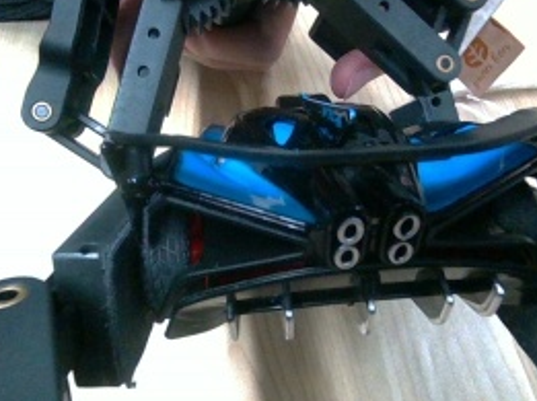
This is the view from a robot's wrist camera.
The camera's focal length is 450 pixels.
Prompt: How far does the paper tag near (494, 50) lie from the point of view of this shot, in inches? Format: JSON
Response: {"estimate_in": 6.9}

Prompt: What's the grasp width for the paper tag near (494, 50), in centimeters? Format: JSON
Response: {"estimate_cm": 1.7}

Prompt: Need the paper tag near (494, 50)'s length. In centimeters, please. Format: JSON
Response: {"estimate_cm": 2.8}

